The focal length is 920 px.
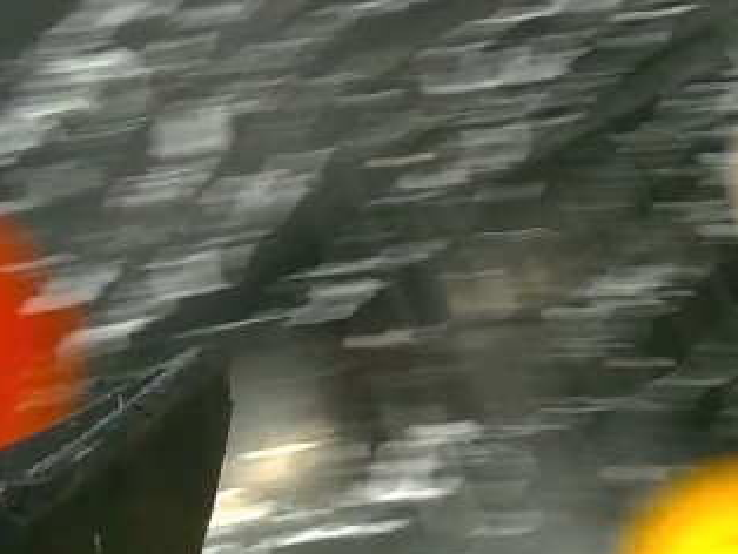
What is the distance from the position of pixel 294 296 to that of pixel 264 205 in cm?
5.3

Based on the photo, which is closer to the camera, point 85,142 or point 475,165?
point 475,165

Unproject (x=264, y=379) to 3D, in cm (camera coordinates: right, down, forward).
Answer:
(-5.1, 5.1, 47.4)

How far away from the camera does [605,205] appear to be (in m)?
0.420

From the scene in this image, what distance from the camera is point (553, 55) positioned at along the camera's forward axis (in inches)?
17.43

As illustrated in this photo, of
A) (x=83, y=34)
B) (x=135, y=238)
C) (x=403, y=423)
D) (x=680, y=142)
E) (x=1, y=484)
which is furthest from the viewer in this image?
(x=83, y=34)

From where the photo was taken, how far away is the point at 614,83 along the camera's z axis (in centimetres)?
42.8

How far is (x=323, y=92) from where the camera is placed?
48.9 cm

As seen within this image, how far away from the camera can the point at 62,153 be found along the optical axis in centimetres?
54.9

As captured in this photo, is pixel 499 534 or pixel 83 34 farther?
pixel 83 34

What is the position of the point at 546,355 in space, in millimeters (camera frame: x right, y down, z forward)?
(82, 36, 419)

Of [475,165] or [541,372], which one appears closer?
[541,372]

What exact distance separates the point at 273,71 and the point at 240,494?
0.221 m

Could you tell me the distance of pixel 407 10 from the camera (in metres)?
0.478

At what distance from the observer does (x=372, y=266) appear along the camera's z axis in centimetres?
46.1

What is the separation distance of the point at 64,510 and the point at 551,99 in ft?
1.234

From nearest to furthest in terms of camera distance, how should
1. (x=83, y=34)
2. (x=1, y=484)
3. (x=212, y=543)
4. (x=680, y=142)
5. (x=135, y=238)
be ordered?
(x=1, y=484) < (x=680, y=142) < (x=212, y=543) < (x=135, y=238) < (x=83, y=34)

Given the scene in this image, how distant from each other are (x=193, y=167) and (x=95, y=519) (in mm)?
419

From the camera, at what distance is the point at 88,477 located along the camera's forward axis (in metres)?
0.105

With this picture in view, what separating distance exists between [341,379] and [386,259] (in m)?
0.062

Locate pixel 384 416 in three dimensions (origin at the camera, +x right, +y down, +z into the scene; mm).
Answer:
(8, 67, 445)

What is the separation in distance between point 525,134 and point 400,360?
125 millimetres

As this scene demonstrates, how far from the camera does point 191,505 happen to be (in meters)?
0.139
